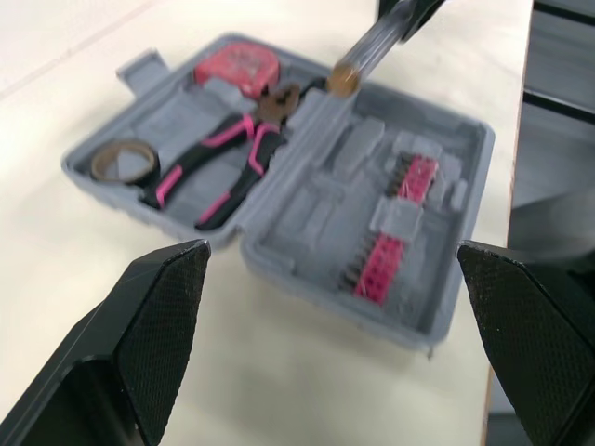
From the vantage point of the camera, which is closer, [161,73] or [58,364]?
[58,364]

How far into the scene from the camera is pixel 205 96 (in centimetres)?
28.8

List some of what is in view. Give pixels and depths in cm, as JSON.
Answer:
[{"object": "tape roll", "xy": [125, 160], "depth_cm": 24.3}, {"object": "red tape measure", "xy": [235, 62], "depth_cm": 30.6}]

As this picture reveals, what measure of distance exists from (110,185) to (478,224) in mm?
243

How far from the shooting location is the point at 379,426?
173 millimetres

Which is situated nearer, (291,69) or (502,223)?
(502,223)

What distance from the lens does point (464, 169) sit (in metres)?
0.27

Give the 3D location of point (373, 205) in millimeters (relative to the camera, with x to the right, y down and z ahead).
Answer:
(49, -11, 244)

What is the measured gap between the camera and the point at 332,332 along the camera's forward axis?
197 mm

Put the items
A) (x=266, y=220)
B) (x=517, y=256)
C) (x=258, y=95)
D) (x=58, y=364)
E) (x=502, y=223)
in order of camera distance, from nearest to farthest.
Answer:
(x=58, y=364) < (x=517, y=256) < (x=266, y=220) < (x=502, y=223) < (x=258, y=95)

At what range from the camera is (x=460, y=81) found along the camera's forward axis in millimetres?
366

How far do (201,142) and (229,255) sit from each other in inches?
3.35

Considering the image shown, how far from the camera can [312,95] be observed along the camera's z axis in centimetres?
29.5

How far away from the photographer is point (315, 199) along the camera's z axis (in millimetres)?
241

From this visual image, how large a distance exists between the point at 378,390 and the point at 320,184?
13.0 centimetres

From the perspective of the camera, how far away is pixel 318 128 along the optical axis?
27.2 centimetres

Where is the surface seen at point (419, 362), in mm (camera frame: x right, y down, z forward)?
(63, 74, 192)

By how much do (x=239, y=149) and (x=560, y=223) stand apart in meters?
0.34
